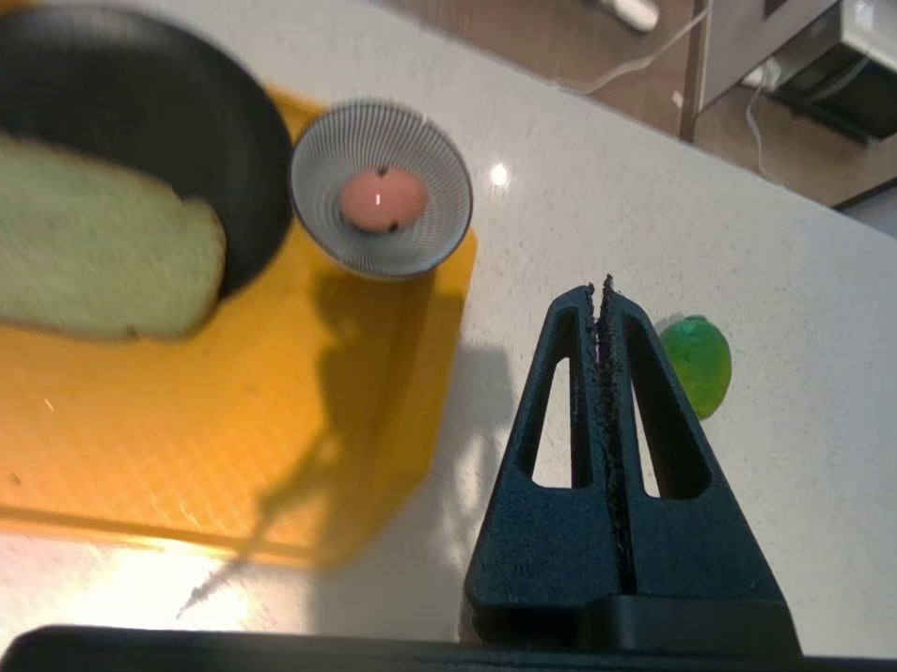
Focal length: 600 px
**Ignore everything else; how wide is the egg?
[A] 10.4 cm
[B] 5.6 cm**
B

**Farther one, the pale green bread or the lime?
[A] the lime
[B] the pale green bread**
A

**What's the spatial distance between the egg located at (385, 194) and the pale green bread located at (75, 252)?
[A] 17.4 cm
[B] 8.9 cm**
A

